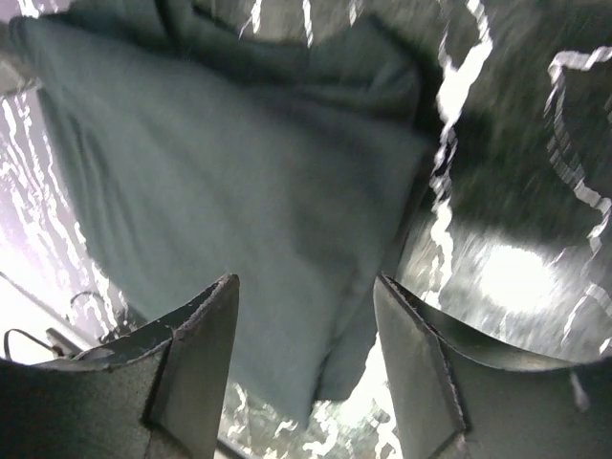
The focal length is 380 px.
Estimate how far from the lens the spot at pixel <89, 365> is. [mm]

The depth is 63 mm.

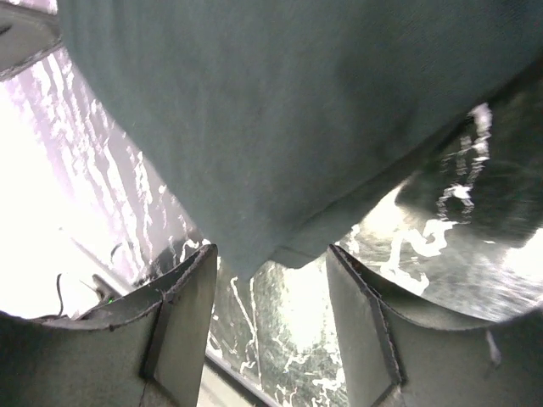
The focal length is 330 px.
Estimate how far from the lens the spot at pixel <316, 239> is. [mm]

The depth is 191 mm.

